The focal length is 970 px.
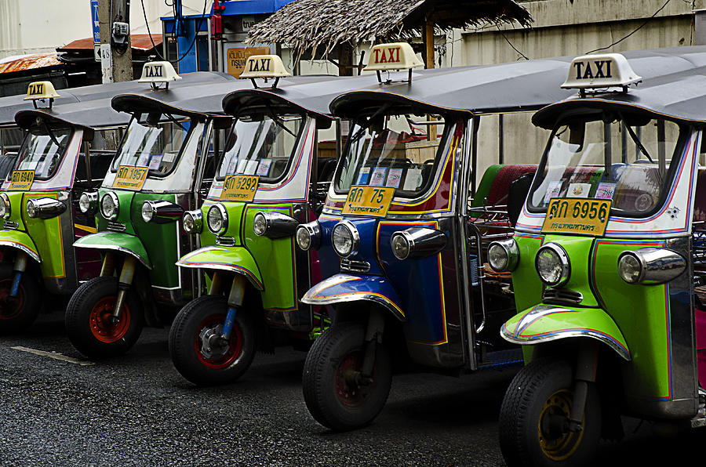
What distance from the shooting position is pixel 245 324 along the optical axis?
6.59m

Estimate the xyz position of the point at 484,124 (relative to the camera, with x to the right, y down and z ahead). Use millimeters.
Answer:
(1748, -1456, 12852)

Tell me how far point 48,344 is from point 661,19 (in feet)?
26.5

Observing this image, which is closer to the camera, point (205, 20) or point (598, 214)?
point (598, 214)

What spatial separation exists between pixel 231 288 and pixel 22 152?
127 inches

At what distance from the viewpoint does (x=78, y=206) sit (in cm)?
831

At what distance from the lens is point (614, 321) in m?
4.47

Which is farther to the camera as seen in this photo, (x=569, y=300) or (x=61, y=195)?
(x=61, y=195)

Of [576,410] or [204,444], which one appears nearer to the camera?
[576,410]

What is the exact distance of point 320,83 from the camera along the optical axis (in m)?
7.19

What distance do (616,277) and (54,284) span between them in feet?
17.3

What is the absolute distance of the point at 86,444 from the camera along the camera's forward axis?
5.32m

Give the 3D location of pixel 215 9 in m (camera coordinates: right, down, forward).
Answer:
(-2.59, -4.22, 18.20)

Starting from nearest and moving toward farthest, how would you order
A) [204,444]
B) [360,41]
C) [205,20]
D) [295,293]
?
[204,444], [295,293], [360,41], [205,20]

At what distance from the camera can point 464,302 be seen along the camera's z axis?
5.49 m

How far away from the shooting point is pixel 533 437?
14.0 feet

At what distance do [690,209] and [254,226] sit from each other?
2938mm

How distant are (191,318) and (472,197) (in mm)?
2550

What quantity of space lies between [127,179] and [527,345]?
409cm

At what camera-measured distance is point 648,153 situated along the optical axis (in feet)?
15.6

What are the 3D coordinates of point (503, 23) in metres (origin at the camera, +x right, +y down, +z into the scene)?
(2.04, -2.85, 13.10)

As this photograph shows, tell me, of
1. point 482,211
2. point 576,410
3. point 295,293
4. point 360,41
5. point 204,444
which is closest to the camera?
point 576,410

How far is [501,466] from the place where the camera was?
16.0 ft
